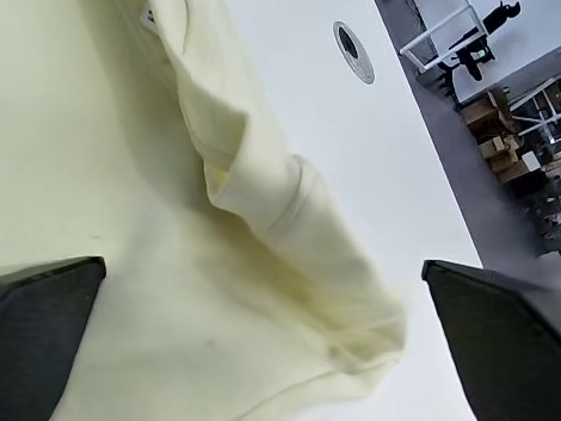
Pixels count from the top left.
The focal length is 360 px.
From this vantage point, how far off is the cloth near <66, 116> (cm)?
11.2 cm

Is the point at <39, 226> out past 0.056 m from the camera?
Yes

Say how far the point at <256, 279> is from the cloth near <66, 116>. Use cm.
7.8 cm

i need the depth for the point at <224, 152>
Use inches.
4.5 in

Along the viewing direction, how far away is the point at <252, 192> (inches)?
4.3 in

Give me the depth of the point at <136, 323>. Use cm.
8.8 cm

